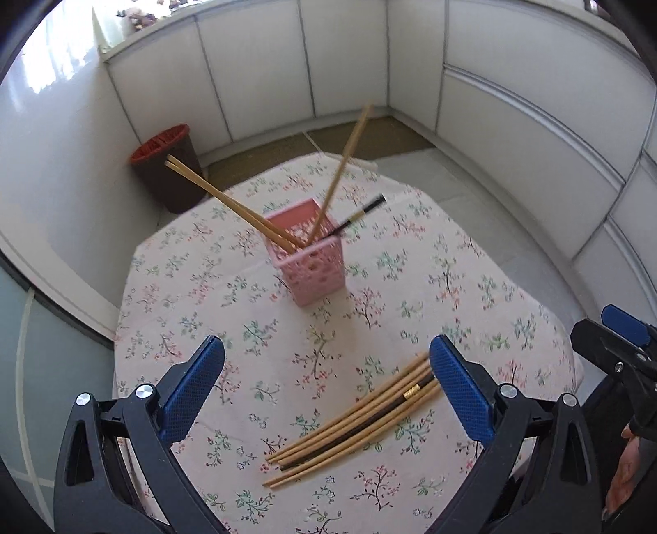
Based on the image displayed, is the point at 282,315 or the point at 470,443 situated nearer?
the point at 470,443

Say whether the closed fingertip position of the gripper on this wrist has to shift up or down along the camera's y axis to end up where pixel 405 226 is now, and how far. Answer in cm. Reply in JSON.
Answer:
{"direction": "up", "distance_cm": 10.2}

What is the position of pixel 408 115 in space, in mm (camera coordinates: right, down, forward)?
(381, -733, 1009)

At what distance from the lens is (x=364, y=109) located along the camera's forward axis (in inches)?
43.30

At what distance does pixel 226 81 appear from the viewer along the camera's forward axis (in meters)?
0.761

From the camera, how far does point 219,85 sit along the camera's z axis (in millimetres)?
761

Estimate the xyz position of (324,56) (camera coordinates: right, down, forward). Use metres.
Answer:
(-0.019, -0.916, 0.807)

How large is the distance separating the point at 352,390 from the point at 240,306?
0.184 m

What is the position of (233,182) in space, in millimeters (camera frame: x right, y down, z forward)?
(-391, -352, 945)

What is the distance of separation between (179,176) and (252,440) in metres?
0.884

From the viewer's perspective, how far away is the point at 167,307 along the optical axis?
339 mm

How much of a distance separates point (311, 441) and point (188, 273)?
0.310 metres

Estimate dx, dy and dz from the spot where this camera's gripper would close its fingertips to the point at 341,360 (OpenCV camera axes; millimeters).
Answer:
(15, 71, 148)

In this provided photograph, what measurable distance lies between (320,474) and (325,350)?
14.8cm

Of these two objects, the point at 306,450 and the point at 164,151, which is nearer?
the point at 306,450

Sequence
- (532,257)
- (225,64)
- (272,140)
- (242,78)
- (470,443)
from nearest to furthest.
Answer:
(470,443)
(532,257)
(225,64)
(242,78)
(272,140)

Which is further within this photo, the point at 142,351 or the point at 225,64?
the point at 225,64

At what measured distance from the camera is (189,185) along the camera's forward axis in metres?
0.831

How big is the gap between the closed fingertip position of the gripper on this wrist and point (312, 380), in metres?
0.166

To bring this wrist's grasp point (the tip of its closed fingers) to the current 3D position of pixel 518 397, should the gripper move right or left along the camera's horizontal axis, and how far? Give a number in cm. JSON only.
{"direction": "right", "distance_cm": 6.1}

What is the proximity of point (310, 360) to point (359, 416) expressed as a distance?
8.7 cm

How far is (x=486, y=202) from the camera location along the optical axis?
0.767 meters

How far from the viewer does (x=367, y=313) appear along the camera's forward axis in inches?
12.10

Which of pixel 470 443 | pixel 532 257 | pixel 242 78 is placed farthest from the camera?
pixel 242 78

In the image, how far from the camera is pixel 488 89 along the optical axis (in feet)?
1.730

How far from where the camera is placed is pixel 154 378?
0.272m

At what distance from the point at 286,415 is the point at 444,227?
0.351 m
